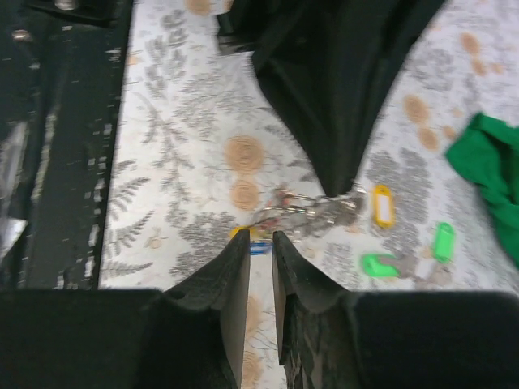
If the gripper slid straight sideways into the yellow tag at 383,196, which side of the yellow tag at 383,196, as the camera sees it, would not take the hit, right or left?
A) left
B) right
B
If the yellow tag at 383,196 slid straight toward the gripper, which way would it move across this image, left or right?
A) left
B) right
A
